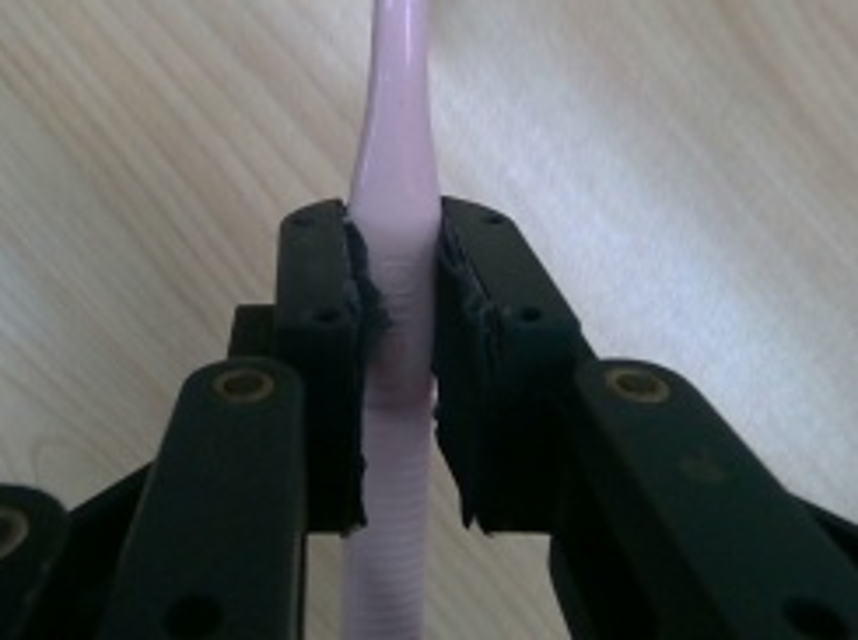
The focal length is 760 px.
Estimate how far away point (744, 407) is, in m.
0.196
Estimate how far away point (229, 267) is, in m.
0.208
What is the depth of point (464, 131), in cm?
20.5
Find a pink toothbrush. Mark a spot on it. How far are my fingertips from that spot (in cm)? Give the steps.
Where the fingertips would meet: at (384, 264), depth: about 11.2 cm
Pink toothbrush: at (400, 99), depth: about 8.7 cm
Forward = object depth - fingertip depth = 8.7 - 11.2 = -2.5 cm
Right of the fingertips: about 0.0 cm
Down from the fingertips: about -2.0 cm
Straight-line distance = sqrt(forward^2 + right^2 + down^2) = sqrt((-2.5)^2 + 0.0^2 + (-2.0)^2) = 3.2 cm
